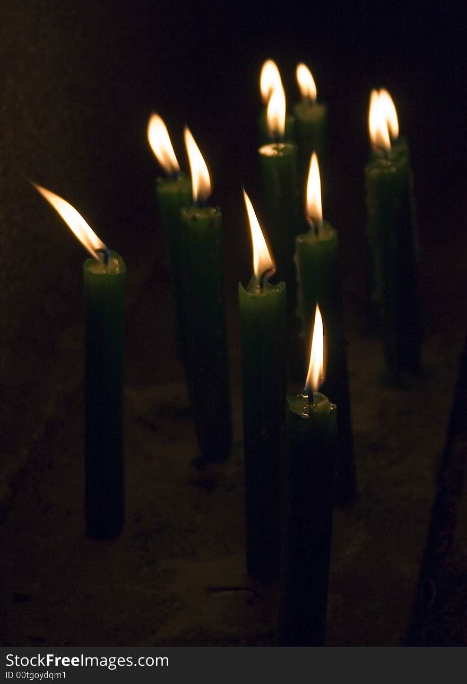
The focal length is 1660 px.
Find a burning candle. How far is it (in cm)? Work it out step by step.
Location: (263, 407)
Opposite edges: (244, 193), (263, 579)
Size in pixels = sqrt((263 - 244)^2 + (579 - 193)^2) = 386 px
True size: about 17.5 cm
Distance from the camera = focal length * true size / size in pixels = 1660 * 17.5 / 386 = 75.3 cm
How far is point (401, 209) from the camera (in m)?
0.90
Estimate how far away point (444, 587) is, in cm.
78.4
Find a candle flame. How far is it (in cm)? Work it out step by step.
Location: (258, 243)
Opposite edges: (244, 189), (265, 273)
Size in pixels = sqrt((265 - 244)^2 + (273 - 189)^2) = 87 px
True size: about 3.9 cm
Distance from the camera = focal length * true size / size in pixels = 1660 * 3.9 / 87 = 74.4 cm
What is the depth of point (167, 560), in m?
0.80
